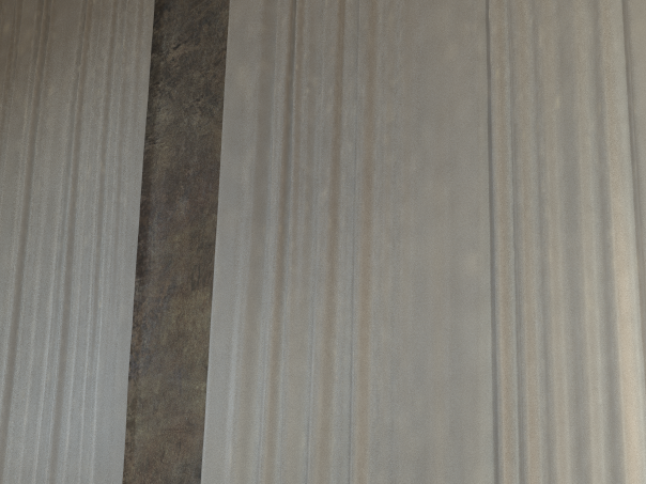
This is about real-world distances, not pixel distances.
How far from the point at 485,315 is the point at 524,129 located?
1391mm

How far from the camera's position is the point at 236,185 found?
27.8 ft

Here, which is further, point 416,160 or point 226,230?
point 226,230

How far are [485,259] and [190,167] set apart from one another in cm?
336

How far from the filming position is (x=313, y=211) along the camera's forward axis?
7.94 metres

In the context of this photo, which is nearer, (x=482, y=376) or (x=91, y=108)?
(x=482, y=376)

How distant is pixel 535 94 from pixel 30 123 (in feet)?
18.4

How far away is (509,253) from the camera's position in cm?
681

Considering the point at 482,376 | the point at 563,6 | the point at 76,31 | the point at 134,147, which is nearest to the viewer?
the point at 482,376

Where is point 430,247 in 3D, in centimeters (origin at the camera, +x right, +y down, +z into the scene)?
(80, 5, 712)

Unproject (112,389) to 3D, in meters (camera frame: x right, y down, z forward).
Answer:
(-1.91, 1.32, 8.41)

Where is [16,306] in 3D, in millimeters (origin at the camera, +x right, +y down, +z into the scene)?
(-3095, 639, 9488)

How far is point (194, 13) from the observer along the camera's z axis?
9.81 meters

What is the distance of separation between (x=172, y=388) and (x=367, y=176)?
2.52 metres

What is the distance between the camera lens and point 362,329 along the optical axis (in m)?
7.15

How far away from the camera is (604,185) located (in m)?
6.54

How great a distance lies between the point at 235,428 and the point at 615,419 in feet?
9.90

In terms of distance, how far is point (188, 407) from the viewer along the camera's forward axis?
8058 millimetres

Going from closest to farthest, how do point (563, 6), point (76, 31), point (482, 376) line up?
point (482, 376) → point (563, 6) → point (76, 31)

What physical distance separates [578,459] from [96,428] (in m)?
4.38

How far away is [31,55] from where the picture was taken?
10.8 m

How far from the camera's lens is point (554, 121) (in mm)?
6998

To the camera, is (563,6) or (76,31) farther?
(76,31)
